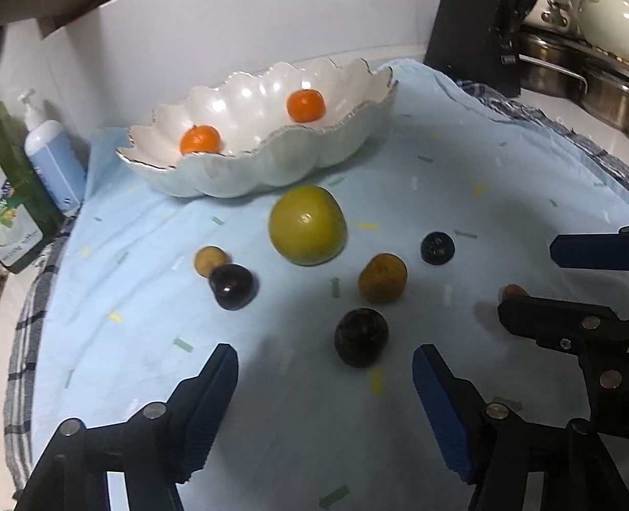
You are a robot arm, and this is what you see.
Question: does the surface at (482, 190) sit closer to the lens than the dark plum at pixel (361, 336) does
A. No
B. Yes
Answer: A

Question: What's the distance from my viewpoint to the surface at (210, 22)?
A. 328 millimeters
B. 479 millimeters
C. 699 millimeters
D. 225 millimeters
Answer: A

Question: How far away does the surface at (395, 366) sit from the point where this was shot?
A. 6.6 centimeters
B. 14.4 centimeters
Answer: B

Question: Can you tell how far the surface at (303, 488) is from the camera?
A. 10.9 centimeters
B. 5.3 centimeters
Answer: A

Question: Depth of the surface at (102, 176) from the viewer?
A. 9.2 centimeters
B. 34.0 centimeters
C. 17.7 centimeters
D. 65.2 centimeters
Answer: B

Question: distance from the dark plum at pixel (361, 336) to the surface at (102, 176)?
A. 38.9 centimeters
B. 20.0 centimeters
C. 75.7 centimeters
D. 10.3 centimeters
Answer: A

